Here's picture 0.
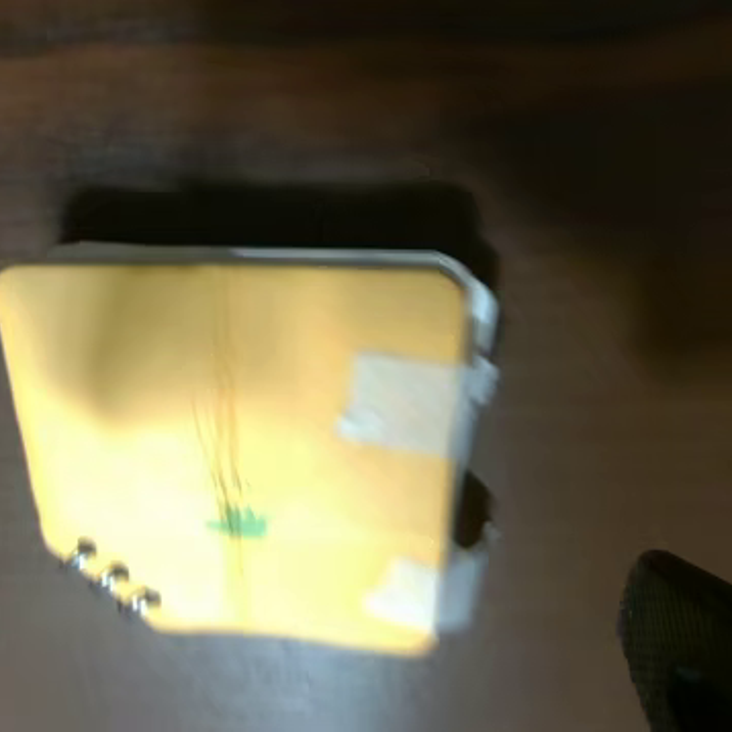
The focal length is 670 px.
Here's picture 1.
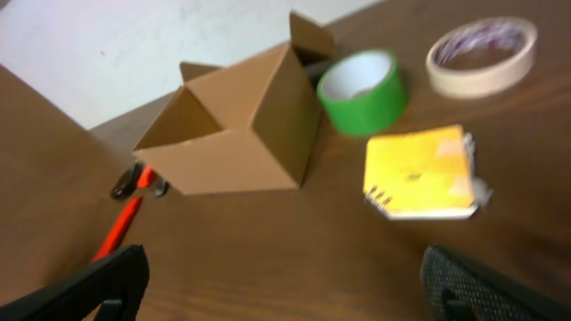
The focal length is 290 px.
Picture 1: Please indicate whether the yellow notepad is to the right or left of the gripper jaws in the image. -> right
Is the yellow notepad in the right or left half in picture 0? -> left
